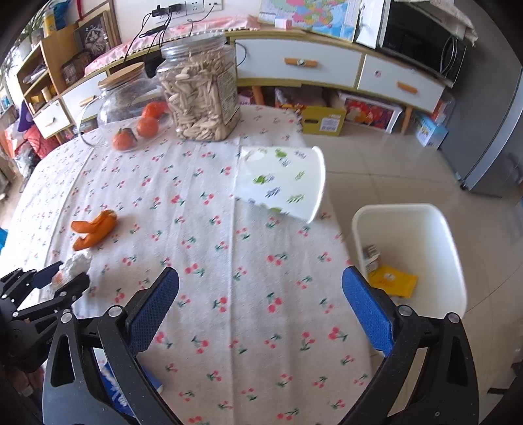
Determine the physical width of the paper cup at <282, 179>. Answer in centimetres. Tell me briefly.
Around 8.1 cm, I'd say.
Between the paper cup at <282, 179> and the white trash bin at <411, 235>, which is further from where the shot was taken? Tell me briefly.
The white trash bin.
